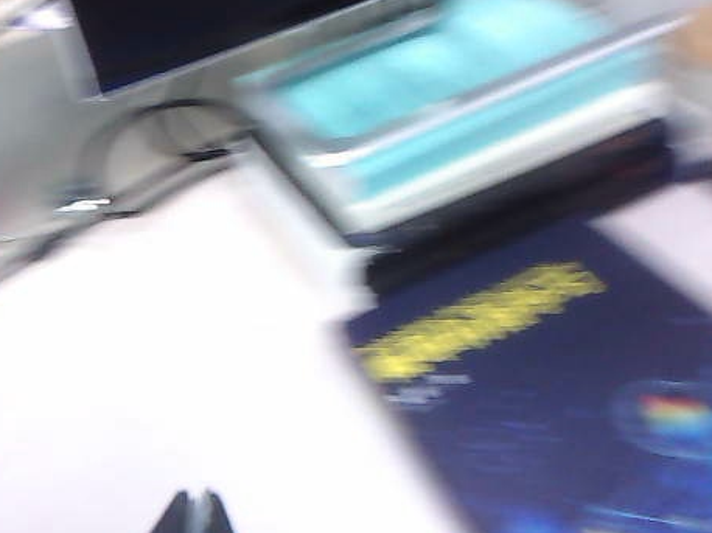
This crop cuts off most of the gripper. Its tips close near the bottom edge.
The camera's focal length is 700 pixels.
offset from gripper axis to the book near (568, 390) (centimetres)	right by 18 / down by 19
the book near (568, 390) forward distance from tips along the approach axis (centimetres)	24
